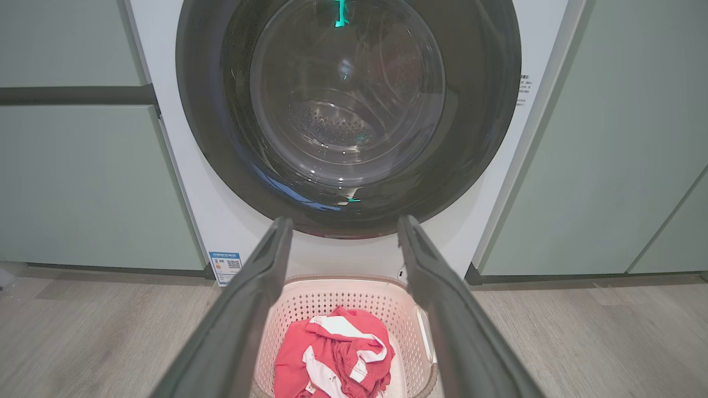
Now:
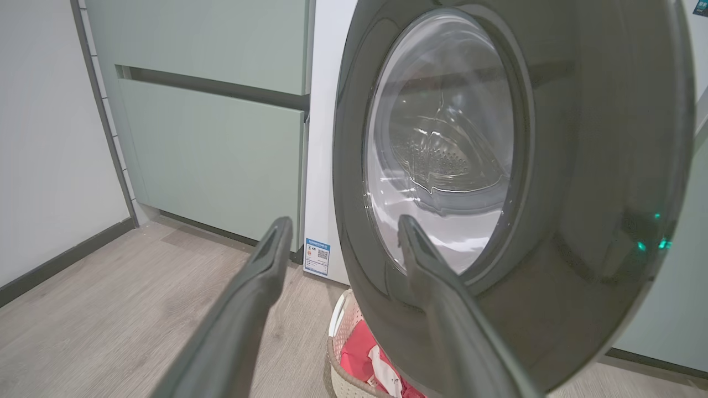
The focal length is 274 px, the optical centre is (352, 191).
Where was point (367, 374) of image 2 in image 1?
[304, 381]
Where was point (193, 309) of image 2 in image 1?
[90, 371]
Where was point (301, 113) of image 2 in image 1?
[150, 107]
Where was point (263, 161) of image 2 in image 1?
[124, 176]
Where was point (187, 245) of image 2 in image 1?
[70, 295]
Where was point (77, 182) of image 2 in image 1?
out of view
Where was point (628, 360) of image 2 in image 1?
[542, 281]
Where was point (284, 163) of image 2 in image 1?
[150, 173]
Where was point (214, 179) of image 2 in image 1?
[71, 211]
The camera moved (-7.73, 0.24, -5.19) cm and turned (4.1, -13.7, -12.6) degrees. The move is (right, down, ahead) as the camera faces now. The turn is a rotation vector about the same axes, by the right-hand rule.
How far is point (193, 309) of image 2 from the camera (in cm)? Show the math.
Match in image 1: (90, 371)
Lens distortion: too large to triangulate
Depth by eye ≈ 67.5 cm
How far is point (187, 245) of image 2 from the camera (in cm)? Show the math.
Match in image 1: (70, 295)
Lens distortion: too large to triangulate
Depth by eye ≈ 87.8 cm
